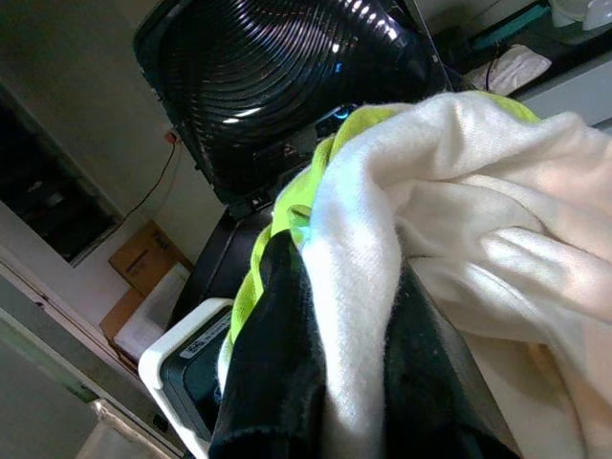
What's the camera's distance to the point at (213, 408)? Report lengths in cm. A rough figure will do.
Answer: 14 centimetres.
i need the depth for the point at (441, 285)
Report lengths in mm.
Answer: 96 millimetres.
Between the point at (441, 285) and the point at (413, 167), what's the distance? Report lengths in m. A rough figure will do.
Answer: 0.03 metres.
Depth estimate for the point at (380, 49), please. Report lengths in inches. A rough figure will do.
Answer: 24 inches.
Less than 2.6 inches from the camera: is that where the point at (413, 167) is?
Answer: Nope.
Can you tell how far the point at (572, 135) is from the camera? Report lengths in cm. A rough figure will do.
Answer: 11 centimetres.
